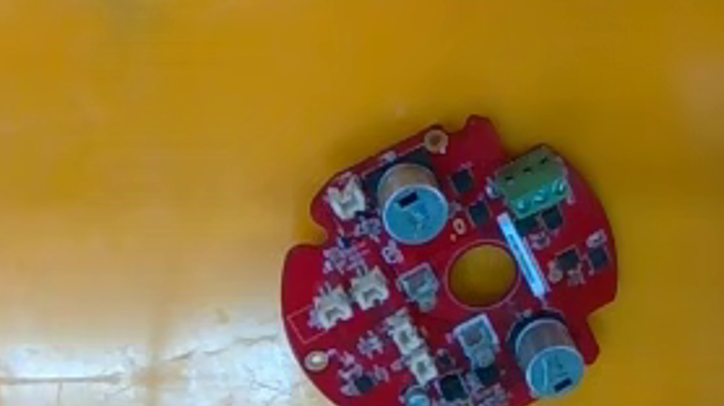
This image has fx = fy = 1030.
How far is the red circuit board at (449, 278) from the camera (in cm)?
27.9
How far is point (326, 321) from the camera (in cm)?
26.7
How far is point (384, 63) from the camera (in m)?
0.261
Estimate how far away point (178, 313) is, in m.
0.284
